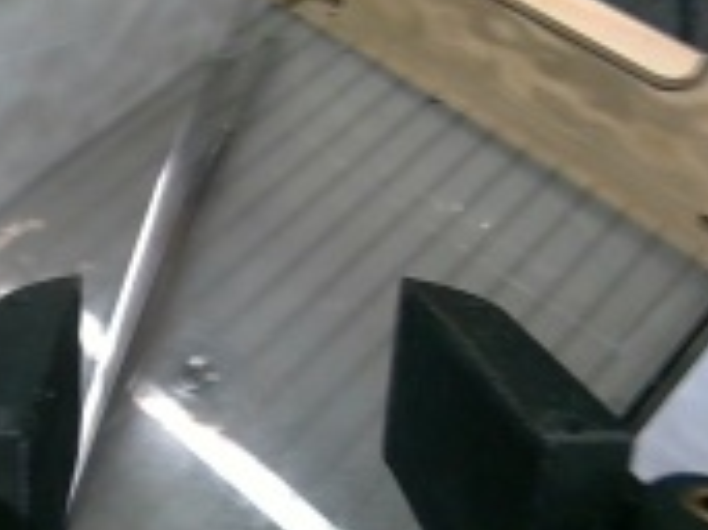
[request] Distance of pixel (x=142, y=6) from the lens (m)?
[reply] 0.234 m from the camera.
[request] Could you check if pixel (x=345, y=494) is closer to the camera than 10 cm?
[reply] No.
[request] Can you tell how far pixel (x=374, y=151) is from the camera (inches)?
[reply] Roughly 10.2 in.
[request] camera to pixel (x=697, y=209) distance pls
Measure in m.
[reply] Looks like 0.252 m.
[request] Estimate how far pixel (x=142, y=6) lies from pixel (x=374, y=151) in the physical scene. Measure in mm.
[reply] My estimate is 75 mm.
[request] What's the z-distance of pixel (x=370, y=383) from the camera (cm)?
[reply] Looks like 21.9 cm.
